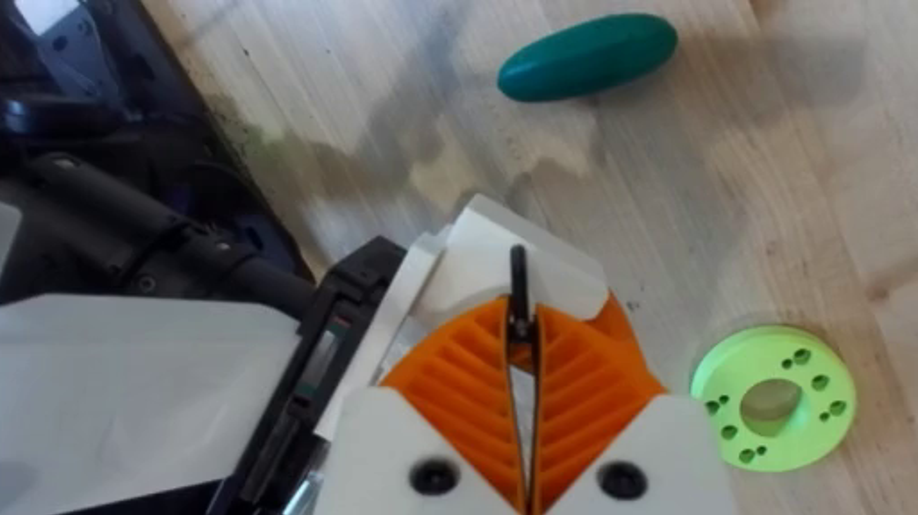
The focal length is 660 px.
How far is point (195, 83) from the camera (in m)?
0.37
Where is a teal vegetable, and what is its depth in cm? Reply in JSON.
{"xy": [603, 52], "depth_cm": 30.9}
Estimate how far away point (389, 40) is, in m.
0.35
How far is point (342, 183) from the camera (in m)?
0.38
